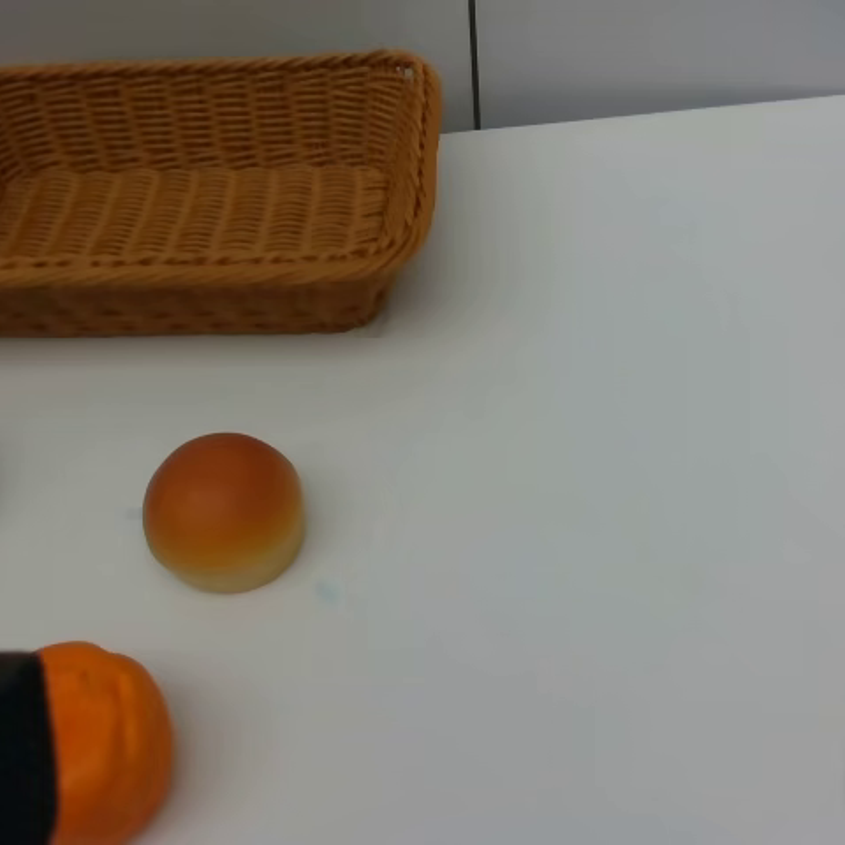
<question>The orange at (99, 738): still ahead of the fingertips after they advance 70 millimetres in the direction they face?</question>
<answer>yep</answer>
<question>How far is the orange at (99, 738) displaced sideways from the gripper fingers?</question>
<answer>0.102 metres left</answer>
